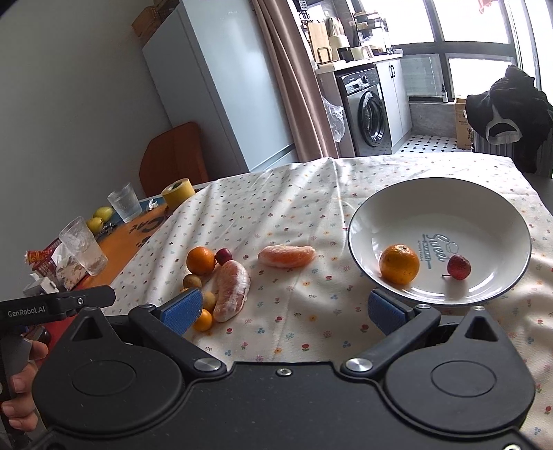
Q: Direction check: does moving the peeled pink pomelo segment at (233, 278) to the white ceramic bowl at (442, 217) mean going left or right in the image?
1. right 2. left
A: 1
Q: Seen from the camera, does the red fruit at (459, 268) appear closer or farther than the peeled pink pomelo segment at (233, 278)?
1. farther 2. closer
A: 2
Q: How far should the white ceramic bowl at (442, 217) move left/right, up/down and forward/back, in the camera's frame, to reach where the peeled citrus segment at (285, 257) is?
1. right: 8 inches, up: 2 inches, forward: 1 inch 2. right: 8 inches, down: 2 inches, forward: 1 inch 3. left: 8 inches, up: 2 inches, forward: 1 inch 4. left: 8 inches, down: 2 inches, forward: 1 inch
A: 4
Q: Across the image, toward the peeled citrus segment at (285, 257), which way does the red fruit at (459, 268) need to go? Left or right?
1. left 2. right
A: 1
